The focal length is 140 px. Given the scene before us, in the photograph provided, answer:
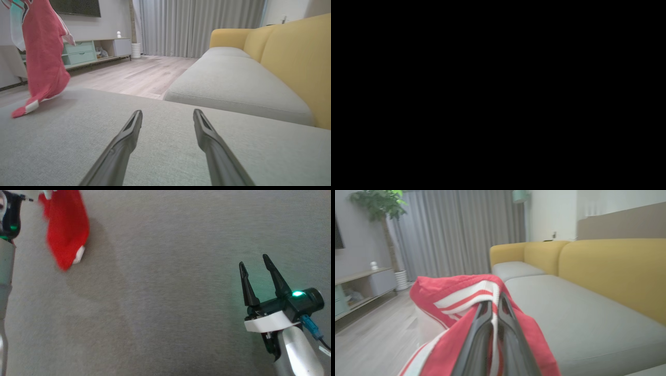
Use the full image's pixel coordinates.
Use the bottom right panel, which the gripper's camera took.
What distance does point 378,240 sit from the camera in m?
2.448

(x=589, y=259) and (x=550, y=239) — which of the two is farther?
(x=550, y=239)

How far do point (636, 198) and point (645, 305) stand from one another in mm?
1063

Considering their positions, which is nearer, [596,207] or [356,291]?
[596,207]

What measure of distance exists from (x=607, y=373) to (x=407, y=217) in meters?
3.872

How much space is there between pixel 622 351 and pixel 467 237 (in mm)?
3276

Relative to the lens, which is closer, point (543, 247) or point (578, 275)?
point (578, 275)

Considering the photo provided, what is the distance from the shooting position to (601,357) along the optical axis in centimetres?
48.1

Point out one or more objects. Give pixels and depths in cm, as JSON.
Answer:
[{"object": "yellow sofa", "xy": [615, 269], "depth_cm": 86.2}]

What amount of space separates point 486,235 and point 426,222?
1.341m

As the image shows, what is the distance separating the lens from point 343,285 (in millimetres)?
1698

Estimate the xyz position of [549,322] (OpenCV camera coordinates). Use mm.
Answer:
(219, 177, 658)

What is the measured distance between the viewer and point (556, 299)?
85.4cm

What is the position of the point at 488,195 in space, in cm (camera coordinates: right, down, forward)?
(-26.4, -190.4, 313.1)

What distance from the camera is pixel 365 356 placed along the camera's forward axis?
3.244 ft

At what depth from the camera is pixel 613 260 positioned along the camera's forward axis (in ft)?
2.872

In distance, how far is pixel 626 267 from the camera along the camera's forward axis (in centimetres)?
79.3

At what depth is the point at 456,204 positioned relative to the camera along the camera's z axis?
10.112 feet
